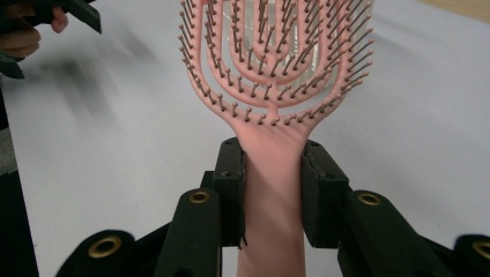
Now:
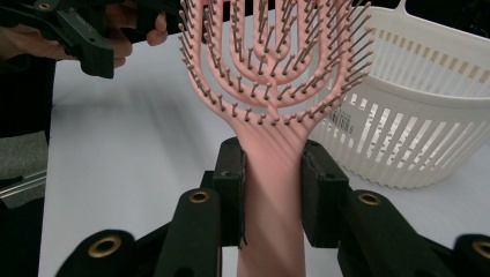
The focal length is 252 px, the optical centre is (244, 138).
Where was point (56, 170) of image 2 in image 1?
[19, 140]
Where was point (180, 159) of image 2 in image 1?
[126, 109]
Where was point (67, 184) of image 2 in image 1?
[32, 149]
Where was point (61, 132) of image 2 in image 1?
[16, 109]
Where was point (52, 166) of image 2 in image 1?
[15, 138]
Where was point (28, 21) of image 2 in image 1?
out of view
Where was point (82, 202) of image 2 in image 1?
[48, 159]
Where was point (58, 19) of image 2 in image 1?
out of view
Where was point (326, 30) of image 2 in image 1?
moved
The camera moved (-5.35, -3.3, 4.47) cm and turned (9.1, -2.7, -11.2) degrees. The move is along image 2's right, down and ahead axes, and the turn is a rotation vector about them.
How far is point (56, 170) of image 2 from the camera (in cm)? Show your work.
Same point in image 1: (19, 140)
Lens distortion: small
Corrected for the turn = (19, 140) rotated by (-9.1, 2.7, 11.2) degrees = (39, 138)
Parallax in y = 138 - 170 = -32 px
Pixels from centre = 138 - 138 = 0 px
Depth = (focal length · move down - pixels from centre · move ahead) / parallax = (252 · (-3.3) - 0 · 4.47) / (-32) = (-831.6 - 0) / (-32) = -831.6 / (-32) = 26.0 cm
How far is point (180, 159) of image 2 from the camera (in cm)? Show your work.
Same point in image 1: (126, 109)
Lens distortion: small
Corrected for the turn = (126, 109) rotated by (-9.1, 2.7, 11.2) degrees = (145, 129)
Parallax in x = 145 - 180 = -35 px
Pixels from centre = 145 - 244 = -99 px
Depth = (focal length · move right - pixels from centre · move ahead) / parallax = (252 · (-5.35) - (-99) · 4.47) / (-35) = (-1348.2 - (-442.53)) / (-35) = -905.67 / (-35) = 25.9 cm
